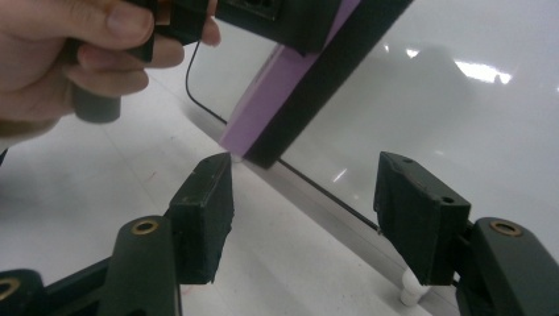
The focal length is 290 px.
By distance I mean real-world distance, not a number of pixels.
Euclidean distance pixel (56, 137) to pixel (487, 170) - 0.387 metres.
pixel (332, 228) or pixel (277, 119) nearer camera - Pixel (277, 119).
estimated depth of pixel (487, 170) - 0.138 metres.
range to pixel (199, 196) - 0.073 metres.
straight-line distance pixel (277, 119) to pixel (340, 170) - 0.082 metres.
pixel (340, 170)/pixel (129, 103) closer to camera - Pixel (340, 170).
